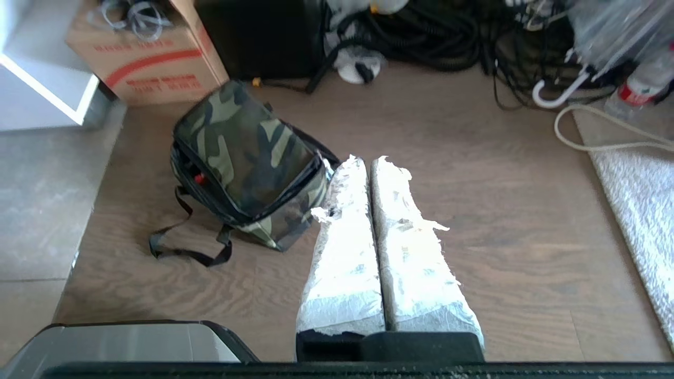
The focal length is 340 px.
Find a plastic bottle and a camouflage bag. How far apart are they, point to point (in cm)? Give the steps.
Plastic bottle: at (651, 77), depth ≈ 68.6 cm
Camouflage bag: at (251, 166), depth ≈ 64.7 cm
Offset across the image ≈ 82.1 cm
Depth offset = 68.6 - 64.7 = 3.9 cm
Distance = √(offset across the image² + depth offset²) = √(82.1² + 3.9²) = 82.2 cm
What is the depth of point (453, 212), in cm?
73.9
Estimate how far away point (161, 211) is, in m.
0.818
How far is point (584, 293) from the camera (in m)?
0.643
